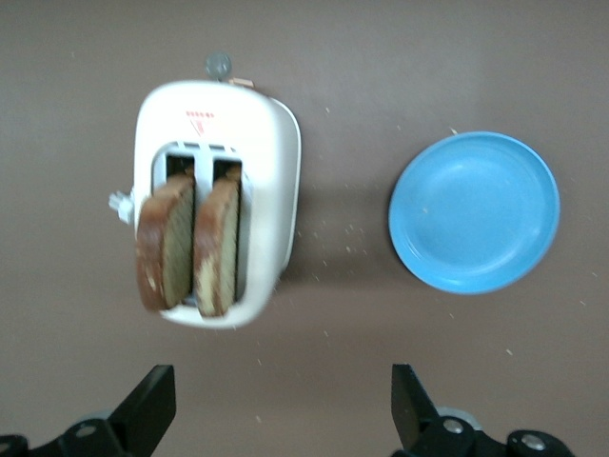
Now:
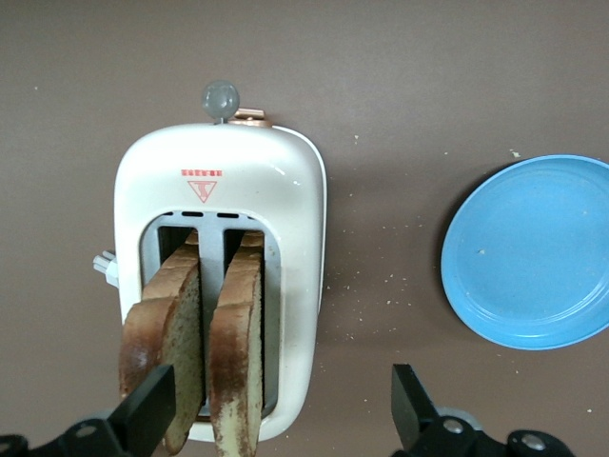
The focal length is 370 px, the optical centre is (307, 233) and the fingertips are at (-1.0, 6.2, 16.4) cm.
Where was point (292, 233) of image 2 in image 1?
[263, 164]
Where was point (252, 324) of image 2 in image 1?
[228, 218]
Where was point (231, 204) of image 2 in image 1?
[220, 138]
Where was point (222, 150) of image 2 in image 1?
[215, 98]
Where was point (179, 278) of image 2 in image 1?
[179, 186]
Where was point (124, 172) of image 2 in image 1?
[143, 113]
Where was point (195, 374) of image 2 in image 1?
[186, 266]
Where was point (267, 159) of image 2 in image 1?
[248, 108]
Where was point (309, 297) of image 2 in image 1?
[273, 213]
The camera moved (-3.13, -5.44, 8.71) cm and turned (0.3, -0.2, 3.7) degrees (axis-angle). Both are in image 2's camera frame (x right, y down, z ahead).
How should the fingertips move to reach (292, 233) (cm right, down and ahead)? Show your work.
Same point in image 1: (263, 164)
Lens distortion: small
Corrected for the turn = (263, 164) rotated by (-0.3, 0.2, -3.7) degrees = (260, 169)
Parallax in y = 169 - 233 = -64 px
Pixels from centre = 169 - 233 = -64 px
Depth = (focal length × move down - pixels from centre × move ahead) / parallax = (370 × (-5.44) - (-64) × 8.71) / (-64) = (-2012.8 - (-557.44)) / (-64) = -1455.36 / (-64) = 22.7 cm
Right of the camera = (x - centre x) × depth / focal length = (292 - 307) × 22.7 / 370 = -0.9 cm
Down from the camera = (y - centre y) × depth / focal length = (233 - 233) × 22.7 / 370 = 0.0 cm
Offset = (right, down, depth) - fingertips = (-0.9, 0.0, 22.7) - (-1.0, 6.2, 16.4) = (0.1, -6.2, 6.3) cm
Is that point where the fingertips would close? no
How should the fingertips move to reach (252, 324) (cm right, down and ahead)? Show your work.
Same point in image 1: (228, 218)
Lens distortion: small
Corrected for the turn = (228, 218) rotated by (-0.3, 0.2, -3.7) degrees = (229, 225)
Parallax in y = 225 - 324 = -99 px
Pixels from centre = 225 - 233 = -8 px
Depth = (focal length × move down - pixels from centre × move ahead) / parallax = (370 × (-5.44) - (-8) × 8.71) / (-99) = (-2012.8 - (-69.68)) / (-99) = -1943.12 / (-99) = 19.6 cm
Right of the camera = (x - centre x) × depth / focal length = (252 - 307) × 19.6 / 370 = -2.9 cm
Down from the camera = (y - centre y) × depth / focal length = (324 - 233) × 19.6 / 370 = 4.8 cm
Offset = (right, down, depth) - fingertips = (-2.9, 4.8, 19.6) - (-1.0, 6.2, 16.4) = (-1.9, -1.4, 3.2) cm
Is that point where the fingertips would close? no
